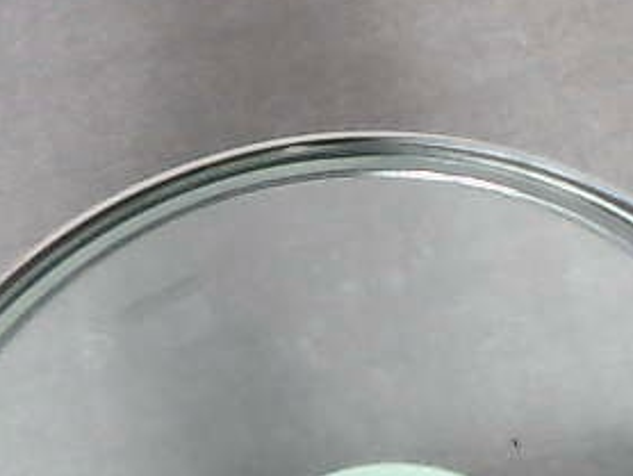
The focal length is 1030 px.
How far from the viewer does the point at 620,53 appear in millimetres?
443

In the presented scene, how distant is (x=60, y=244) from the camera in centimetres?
15.6

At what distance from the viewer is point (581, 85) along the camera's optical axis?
1.437 ft

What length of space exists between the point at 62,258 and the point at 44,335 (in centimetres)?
1.2

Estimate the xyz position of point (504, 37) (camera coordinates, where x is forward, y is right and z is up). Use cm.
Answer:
(44.9, 8.1, 8.6)

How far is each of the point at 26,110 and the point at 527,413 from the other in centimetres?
23.9

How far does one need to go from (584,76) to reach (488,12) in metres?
0.05

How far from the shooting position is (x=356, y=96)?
17.36 inches

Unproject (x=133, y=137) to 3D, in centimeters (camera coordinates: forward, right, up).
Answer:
(43.8, -7.5, 4.1)

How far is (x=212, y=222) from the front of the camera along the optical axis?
16.2cm

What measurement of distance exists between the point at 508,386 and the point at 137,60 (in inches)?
8.17

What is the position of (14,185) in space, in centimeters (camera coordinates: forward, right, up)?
(43.1, -12.0, 2.0)

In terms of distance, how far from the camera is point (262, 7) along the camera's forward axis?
18.09 inches

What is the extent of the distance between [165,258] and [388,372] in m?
0.23

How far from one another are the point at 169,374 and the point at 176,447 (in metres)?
0.03

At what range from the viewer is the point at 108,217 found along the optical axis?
0.16 metres

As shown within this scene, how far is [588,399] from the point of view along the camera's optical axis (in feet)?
1.25

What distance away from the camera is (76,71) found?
0.45 metres
